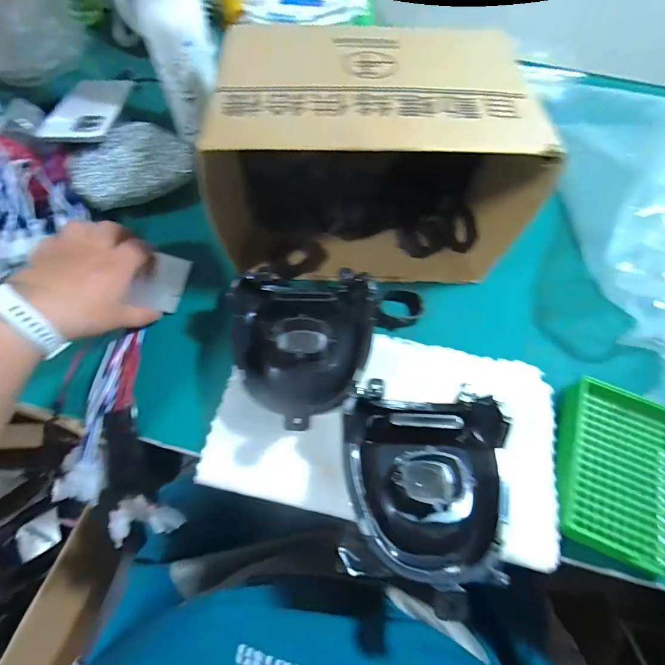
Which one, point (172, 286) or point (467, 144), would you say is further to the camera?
point (172, 286)

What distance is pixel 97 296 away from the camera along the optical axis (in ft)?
0.995

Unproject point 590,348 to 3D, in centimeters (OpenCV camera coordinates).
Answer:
(26.4, 1.6, 37.6)

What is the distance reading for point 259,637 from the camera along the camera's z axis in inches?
9.98

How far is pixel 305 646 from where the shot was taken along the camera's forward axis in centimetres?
25.6

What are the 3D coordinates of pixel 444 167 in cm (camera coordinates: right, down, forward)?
(11.7, -17.3, 38.6)

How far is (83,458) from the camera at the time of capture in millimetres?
323

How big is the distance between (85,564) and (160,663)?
375 mm

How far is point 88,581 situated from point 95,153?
21.48 inches

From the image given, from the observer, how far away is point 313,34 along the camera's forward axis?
13.07 inches

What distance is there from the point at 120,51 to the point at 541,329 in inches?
27.43

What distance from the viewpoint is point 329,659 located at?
250 millimetres

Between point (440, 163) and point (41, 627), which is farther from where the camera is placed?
point (41, 627)

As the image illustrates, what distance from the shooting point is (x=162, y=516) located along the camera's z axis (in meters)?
0.347

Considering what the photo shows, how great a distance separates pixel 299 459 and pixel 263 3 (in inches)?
25.81

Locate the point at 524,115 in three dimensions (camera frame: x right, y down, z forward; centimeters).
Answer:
(14.6, -16.5, 28.0)

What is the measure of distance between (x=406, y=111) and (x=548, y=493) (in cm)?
32.6

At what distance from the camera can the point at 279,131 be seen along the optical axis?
268mm

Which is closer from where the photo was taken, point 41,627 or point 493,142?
point 493,142

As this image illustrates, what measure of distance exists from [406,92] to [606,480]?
1.169 ft

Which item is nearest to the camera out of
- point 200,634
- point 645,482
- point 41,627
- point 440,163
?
point 200,634

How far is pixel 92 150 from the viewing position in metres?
0.414

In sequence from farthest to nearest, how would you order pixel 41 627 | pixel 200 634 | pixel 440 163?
pixel 41 627 > pixel 440 163 > pixel 200 634
